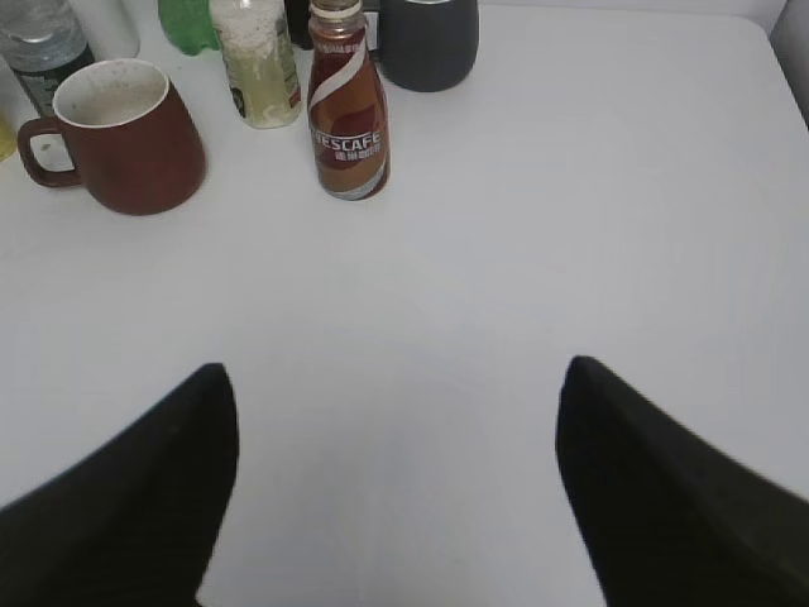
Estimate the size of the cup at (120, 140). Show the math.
Real size ≈ 12.7 cm
Opposite edges: (38, 182), (186, 108)
Apparent size = sqrt((186 - 38)^2 + (182 - 108)^2) = 165 px
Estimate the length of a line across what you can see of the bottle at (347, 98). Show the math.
Real size ≈ 5.0 cm
Opposite edges: (309, 102), (383, 95)
Apparent size = sqrt((383 - 309)^2 + (102 - 95)^2) = 74 px
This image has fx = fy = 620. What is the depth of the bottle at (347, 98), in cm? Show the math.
Depth = focal length * real size / apparent size = 620 * 5.0 / 74 = 41.9 cm
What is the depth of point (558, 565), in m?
0.320
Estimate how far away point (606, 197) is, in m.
0.469
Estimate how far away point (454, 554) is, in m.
0.323
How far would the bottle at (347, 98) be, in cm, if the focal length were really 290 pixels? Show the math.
Depth = focal length * real size / apparent size = 290 * 5.0 / 74 = 19.6 cm
